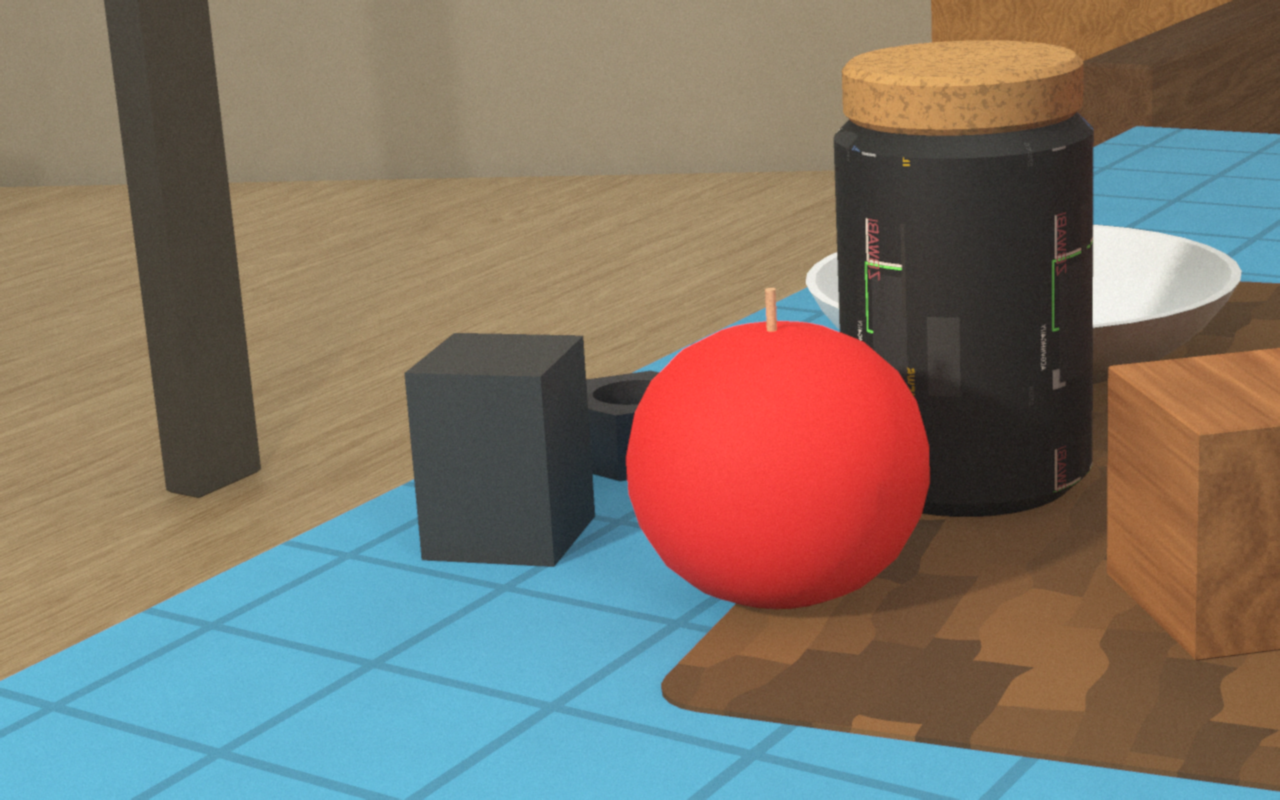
deeper object, the block seen at [501, 448] vs the surface at [83, 243]	the surface at [83, 243]
estimated 3D distance, the surface at [832, 104] to the surface at [1174, 698]	370.1 centimetres
deeper of the surface at [237, 169] and the surface at [973, 249]	the surface at [237, 169]
depth separation the surface at [762, 404] to the surface at [832, 104]	361.6 centimetres
closer to camera (the surface at [1174, 698] vs the jar seen at [974, 259])	the surface at [1174, 698]
distance camera to the surface at [108, 238]	396.9 centimetres
the jar seen at [974, 259] → the block seen at [501, 448] length	13.2 centimetres
